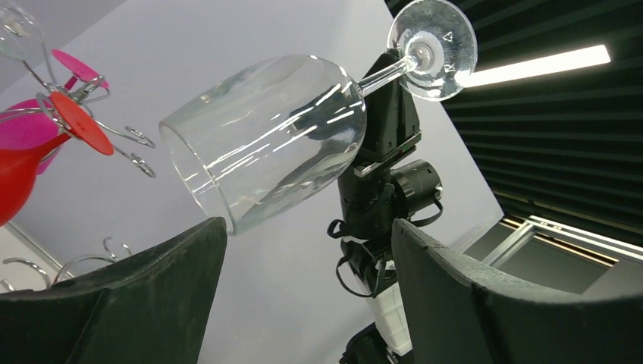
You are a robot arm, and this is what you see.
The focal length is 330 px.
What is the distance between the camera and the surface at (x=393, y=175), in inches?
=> 14.5 inches
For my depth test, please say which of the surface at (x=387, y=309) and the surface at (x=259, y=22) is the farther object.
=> the surface at (x=259, y=22)
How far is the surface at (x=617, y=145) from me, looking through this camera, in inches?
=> 79.5 inches
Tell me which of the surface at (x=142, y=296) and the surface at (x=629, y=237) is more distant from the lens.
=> the surface at (x=629, y=237)
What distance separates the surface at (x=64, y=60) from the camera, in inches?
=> 17.2 inches
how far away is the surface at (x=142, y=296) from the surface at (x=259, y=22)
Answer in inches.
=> 30.6 inches
